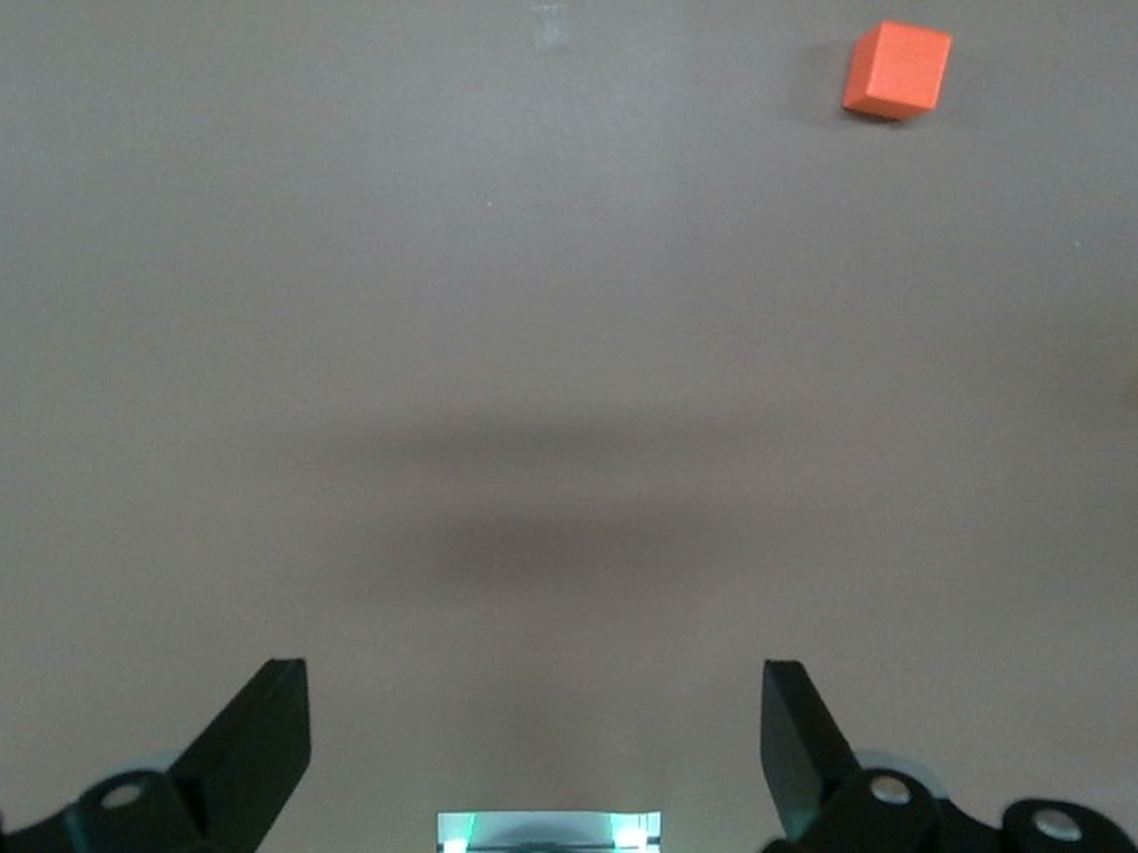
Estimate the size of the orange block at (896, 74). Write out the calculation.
Physical span ≈ 6.1 cm
Endpoints: (887, 118), (907, 25)
Span in the image = √((907 - 887)² + (118 - 25)²) = 95 px
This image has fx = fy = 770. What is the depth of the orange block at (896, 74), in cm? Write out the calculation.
Distance from the camera = focal length · physical span / span in the image = 770 · 6.1 / 95 = 49.4 cm
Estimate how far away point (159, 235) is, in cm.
56.0
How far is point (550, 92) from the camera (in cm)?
54.8
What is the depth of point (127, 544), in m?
0.605
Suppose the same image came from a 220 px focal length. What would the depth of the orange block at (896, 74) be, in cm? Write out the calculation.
Distance from the camera = focal length · physical span / span in the image = 220 · 6.1 / 95 = 14.1 cm
